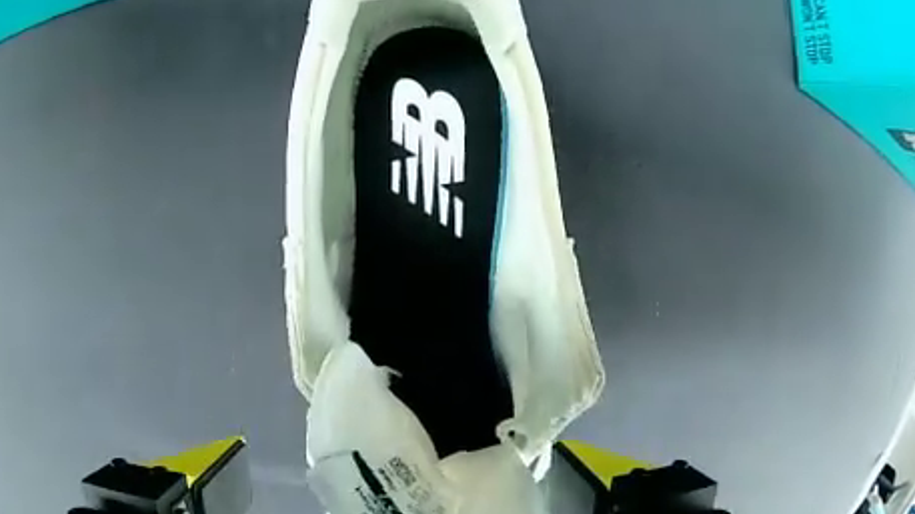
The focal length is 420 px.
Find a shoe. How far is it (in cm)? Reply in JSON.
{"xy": [443, 345], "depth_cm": 16.7}
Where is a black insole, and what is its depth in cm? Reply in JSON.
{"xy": [431, 105], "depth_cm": 14.2}
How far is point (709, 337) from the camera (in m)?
0.22
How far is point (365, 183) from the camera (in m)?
0.16
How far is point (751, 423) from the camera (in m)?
0.24
